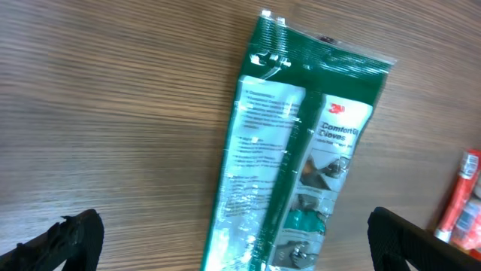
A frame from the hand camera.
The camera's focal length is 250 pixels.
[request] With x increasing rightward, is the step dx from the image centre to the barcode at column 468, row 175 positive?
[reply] Yes
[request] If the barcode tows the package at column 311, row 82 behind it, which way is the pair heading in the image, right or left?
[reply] Right
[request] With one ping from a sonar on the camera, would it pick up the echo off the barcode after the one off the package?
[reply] Yes
